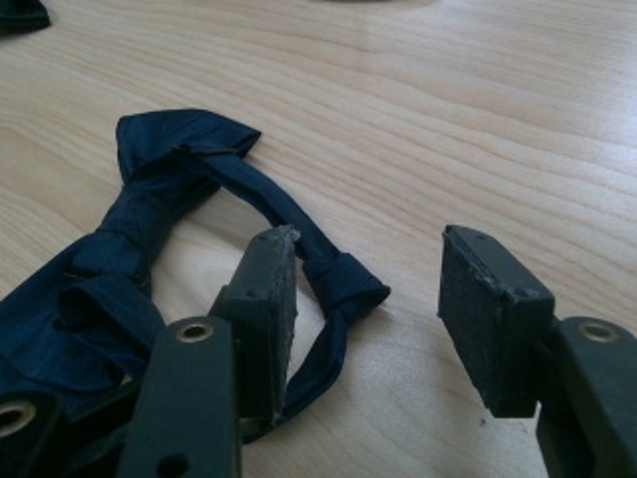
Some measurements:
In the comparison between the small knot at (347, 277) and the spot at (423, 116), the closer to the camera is the small knot at (347, 277).
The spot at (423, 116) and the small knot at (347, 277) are 3.7 inches apart.
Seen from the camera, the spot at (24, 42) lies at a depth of 9.8 inches.
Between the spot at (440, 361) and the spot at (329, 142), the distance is 3.6 inches.
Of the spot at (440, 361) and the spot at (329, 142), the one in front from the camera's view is the spot at (440, 361).
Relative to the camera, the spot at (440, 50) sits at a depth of 7.5 inches.
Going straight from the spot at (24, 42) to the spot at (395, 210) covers 9.4 inches.
